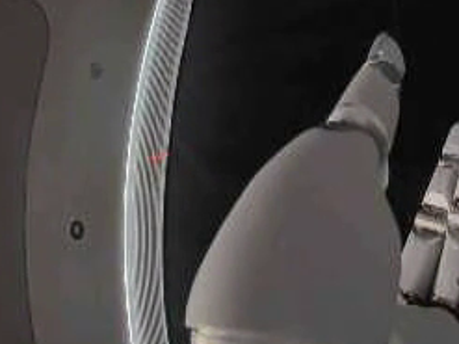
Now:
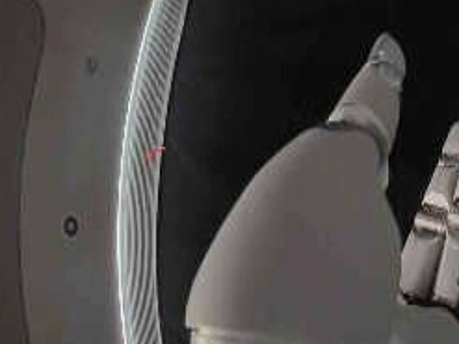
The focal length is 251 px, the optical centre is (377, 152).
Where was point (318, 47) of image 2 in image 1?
[324, 48]
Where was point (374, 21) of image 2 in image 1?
[377, 21]
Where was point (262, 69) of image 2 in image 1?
[268, 71]
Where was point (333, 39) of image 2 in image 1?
[339, 41]
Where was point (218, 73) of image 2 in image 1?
[223, 75]
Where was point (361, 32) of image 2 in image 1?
[362, 32]
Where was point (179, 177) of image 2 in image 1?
[185, 179]
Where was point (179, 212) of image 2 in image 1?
[185, 214]
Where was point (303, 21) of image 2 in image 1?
[308, 23]
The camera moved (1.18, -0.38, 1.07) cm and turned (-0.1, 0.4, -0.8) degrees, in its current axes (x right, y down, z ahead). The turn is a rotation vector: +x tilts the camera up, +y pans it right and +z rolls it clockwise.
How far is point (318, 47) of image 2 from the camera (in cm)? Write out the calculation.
Match in image 1: (324, 48)
Lens distortion: too large to triangulate
Depth by eye ~ 65.6 cm
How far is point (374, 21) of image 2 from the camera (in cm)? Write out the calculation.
Match in image 1: (377, 21)
Lens distortion: too large to triangulate
Depth by eye ~ 60.7 cm
